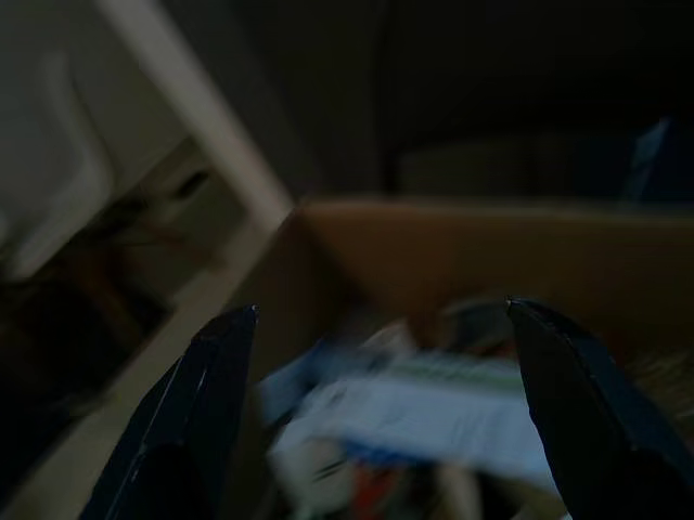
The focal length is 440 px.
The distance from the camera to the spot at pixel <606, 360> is 8.0 cm.
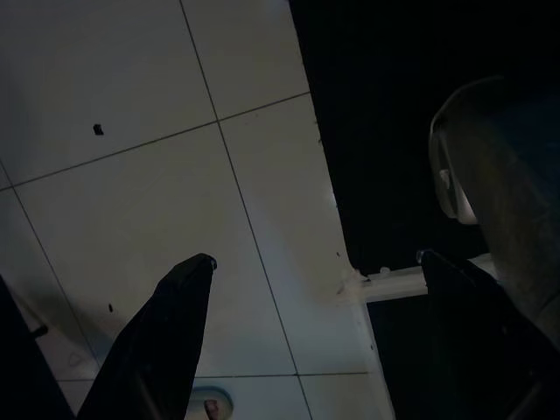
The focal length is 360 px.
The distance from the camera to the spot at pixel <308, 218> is 62.0 cm.
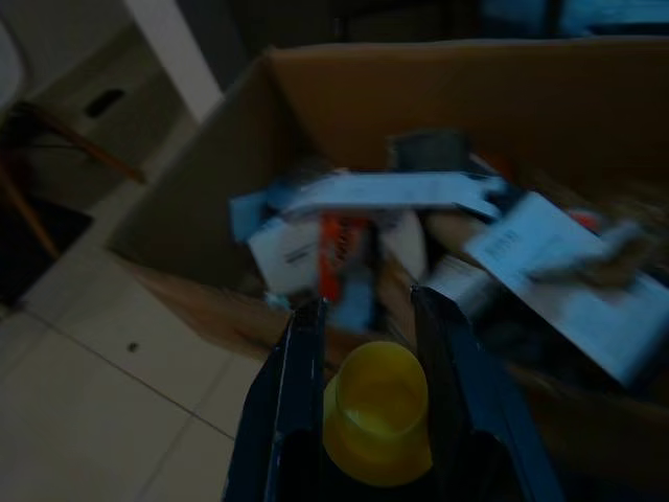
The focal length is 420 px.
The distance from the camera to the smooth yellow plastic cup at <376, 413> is 9.2 cm.
